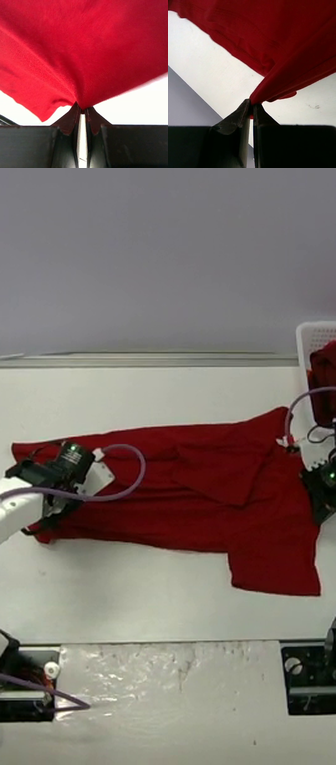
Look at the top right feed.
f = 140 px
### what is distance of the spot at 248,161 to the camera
94 mm.

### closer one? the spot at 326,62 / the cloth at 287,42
The spot at 326,62.

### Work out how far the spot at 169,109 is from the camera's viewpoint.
408 mm.

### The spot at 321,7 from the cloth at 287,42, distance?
52 mm.

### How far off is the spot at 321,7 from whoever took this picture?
135 mm.

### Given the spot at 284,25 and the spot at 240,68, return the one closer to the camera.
The spot at 284,25.

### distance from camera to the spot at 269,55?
200 mm.

